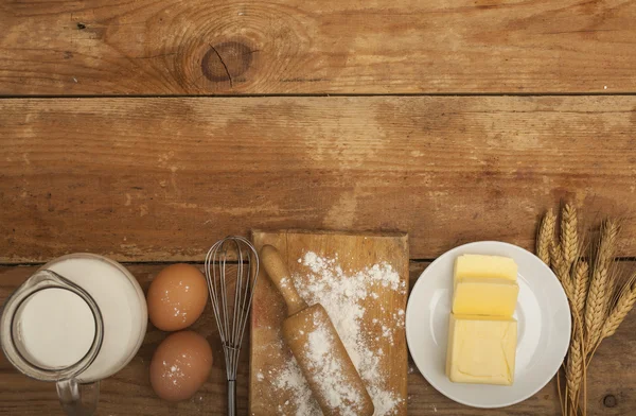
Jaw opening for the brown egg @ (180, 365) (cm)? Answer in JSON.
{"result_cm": 4.7}
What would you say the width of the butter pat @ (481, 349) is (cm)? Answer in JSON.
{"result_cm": 5.3}
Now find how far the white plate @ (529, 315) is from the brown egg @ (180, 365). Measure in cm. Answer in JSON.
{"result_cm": 28.8}
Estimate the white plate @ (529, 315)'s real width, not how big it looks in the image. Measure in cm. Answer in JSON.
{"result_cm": 13.7}
